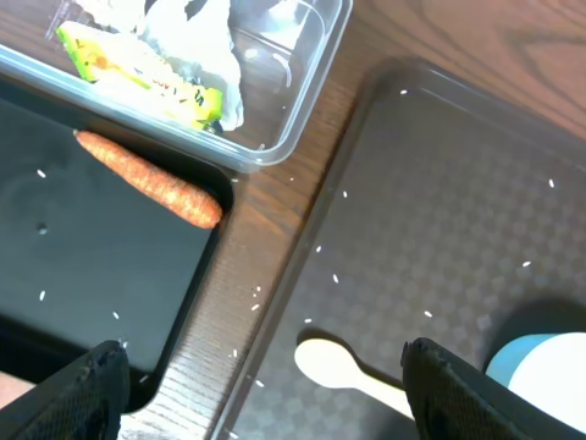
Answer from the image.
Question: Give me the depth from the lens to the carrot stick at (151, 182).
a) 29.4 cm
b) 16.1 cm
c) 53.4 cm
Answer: a)

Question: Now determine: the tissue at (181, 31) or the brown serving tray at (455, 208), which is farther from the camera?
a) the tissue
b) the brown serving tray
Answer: b)

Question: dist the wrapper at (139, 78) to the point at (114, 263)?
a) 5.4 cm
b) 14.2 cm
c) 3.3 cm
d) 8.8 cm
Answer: b)

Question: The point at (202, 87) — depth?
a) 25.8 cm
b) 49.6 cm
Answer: a)

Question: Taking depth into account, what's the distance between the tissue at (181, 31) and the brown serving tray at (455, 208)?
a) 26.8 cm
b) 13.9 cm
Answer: a)

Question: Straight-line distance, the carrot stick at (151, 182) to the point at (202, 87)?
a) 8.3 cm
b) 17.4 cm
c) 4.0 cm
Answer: a)

